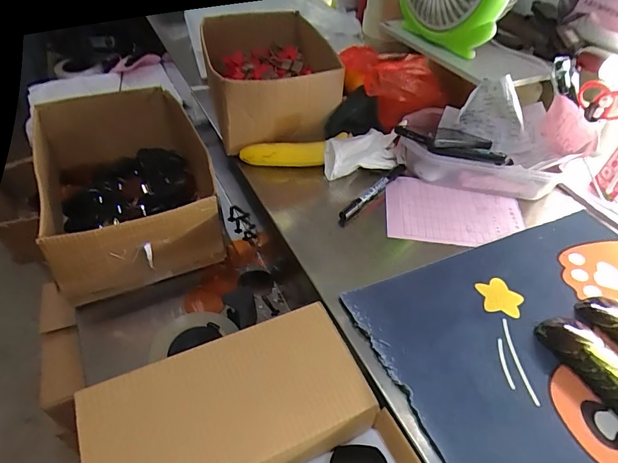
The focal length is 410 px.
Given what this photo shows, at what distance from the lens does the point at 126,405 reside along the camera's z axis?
40.3cm

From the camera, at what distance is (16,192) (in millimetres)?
1146

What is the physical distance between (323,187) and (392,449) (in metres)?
0.40

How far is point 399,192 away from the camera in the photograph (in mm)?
649

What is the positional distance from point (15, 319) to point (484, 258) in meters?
1.60

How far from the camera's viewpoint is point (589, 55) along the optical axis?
2.031ft

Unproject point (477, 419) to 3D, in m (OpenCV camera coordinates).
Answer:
(0.163, 0.181, 0.398)

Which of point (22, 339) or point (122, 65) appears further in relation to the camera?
point (22, 339)

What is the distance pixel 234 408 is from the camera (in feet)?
1.35

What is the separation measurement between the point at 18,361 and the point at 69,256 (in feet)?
3.86

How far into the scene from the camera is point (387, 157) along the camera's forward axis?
68.0 centimetres

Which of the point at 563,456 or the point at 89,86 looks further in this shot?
the point at 89,86

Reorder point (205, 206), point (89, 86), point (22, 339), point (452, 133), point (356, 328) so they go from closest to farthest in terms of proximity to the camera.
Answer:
1. point (356, 328)
2. point (205, 206)
3. point (452, 133)
4. point (89, 86)
5. point (22, 339)

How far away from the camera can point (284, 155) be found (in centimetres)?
66.8

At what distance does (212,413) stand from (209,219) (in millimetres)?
302

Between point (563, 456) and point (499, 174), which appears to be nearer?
point (563, 456)

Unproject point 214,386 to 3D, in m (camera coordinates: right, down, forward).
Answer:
(-0.097, 0.160, 0.423)

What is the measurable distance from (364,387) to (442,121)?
1.486ft

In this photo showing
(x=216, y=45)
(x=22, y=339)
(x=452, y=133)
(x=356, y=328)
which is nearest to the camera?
(x=356, y=328)

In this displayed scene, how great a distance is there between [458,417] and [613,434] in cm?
14.5

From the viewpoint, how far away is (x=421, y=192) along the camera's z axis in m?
0.65

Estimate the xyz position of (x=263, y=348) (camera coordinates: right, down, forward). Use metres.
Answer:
(-0.050, 0.128, 0.448)

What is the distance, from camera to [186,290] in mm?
691
